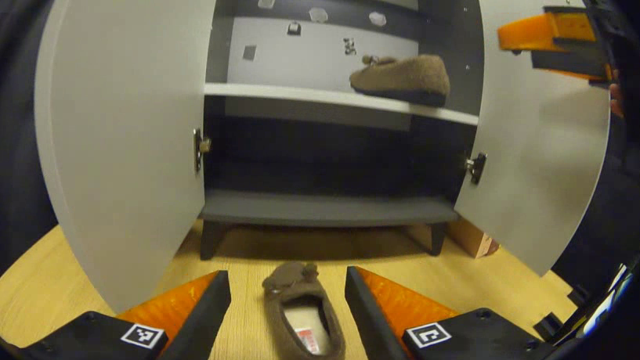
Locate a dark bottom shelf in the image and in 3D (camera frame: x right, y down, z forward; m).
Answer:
(328,210), at (0.015, 0.057, 0.417)

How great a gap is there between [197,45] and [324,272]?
0.44 metres

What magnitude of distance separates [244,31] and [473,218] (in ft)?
2.21

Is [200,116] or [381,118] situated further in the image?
[381,118]

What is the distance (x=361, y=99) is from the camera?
13.01 inches

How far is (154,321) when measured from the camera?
0.07 m

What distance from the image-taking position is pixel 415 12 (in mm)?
524

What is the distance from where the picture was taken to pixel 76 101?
3.15 inches

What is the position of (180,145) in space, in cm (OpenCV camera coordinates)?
(-16.2, -4.3, 25.7)

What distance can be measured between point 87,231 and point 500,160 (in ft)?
1.68

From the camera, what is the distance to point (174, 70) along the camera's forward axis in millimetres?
197

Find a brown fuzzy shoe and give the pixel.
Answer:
(305, 336)

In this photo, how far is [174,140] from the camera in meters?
0.24

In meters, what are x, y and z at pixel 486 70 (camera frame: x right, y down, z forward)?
(0.319, -0.216, 0.345)

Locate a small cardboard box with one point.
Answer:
(472, 238)

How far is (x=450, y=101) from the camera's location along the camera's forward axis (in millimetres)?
477

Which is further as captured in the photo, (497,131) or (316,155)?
(316,155)

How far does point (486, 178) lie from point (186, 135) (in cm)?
47.4

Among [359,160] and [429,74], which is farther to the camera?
[359,160]

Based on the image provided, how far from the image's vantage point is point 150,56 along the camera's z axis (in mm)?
145
